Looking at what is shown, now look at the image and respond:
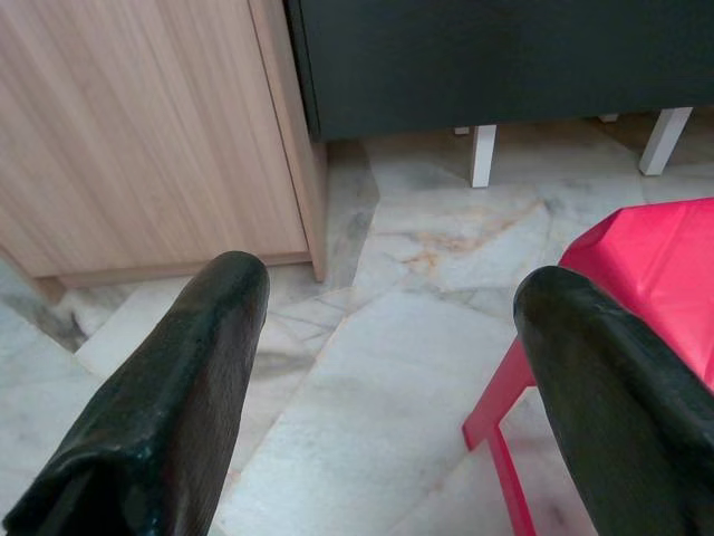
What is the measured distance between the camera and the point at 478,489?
0.621 m

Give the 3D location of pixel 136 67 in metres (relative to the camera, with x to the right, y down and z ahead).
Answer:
(-0.290, -0.261, 0.585)

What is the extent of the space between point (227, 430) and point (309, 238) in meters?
0.747

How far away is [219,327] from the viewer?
0.241ft

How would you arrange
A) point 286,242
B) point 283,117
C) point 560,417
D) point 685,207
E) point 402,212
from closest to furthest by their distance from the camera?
point 560,417 → point 685,207 → point 283,117 → point 286,242 → point 402,212

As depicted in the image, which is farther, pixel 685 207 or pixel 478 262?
pixel 478 262

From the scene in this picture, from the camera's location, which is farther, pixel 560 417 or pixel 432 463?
pixel 432 463

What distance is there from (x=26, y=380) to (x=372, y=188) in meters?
0.809

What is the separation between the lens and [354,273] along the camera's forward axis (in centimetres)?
92.2

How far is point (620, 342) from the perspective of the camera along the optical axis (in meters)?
0.070

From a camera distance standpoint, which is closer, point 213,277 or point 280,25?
point 213,277

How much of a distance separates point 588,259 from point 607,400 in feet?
0.957

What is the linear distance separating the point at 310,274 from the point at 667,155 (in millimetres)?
838

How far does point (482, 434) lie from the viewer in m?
0.597

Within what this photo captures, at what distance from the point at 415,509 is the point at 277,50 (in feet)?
2.167

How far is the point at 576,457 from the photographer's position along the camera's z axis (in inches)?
3.21

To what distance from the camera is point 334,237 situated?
1000 millimetres

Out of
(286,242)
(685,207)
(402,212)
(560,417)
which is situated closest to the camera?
(560,417)

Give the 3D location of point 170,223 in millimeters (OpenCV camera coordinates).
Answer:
(-327, -76, 782)

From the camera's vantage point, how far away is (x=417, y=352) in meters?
0.780

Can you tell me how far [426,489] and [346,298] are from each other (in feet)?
1.222

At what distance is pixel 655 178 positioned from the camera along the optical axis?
3.402 feet

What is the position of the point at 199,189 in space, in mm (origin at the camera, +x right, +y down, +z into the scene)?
(-259, -127, 730)
